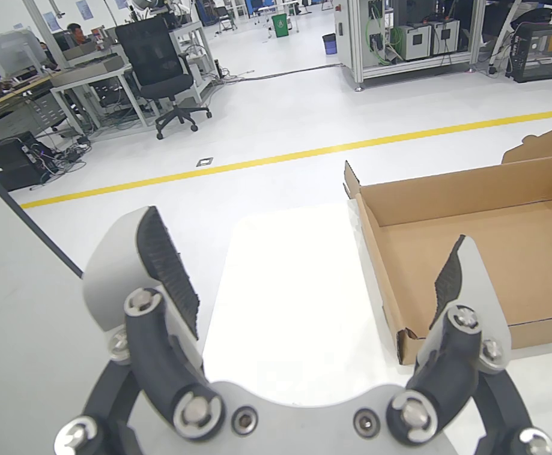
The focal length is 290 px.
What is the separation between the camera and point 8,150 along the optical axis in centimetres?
262.9

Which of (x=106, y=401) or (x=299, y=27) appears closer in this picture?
(x=106, y=401)

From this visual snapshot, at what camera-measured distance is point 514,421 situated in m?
0.064

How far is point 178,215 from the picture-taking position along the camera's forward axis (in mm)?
1914

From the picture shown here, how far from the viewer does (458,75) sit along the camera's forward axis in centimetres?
264.2

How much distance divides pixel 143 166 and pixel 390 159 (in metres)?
2.084

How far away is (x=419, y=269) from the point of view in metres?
0.347

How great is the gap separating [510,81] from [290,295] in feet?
10.564

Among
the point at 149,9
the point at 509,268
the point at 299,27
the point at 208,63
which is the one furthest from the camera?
the point at 299,27

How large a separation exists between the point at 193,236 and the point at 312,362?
1515 millimetres

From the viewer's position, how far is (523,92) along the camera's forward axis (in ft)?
7.040

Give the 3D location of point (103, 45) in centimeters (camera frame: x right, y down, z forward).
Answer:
(-204.5, -215.2, 341.2)

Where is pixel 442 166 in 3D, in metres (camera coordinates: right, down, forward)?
(1.032, -0.379, 1.678)

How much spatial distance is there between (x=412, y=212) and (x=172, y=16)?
12.588ft

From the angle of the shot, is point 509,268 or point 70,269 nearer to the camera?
point 509,268

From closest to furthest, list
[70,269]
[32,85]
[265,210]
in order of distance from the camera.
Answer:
[70,269] → [265,210] → [32,85]

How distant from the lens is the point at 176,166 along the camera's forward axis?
8.181 ft

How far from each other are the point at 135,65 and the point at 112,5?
1585 mm

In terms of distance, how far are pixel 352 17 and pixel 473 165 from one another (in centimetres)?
185.9

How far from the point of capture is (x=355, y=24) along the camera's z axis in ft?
8.226

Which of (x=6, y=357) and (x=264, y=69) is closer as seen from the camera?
(x=6, y=357)

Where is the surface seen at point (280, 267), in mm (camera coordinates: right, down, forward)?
(7, 57, 411)

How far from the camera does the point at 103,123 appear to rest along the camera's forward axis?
151.33 inches
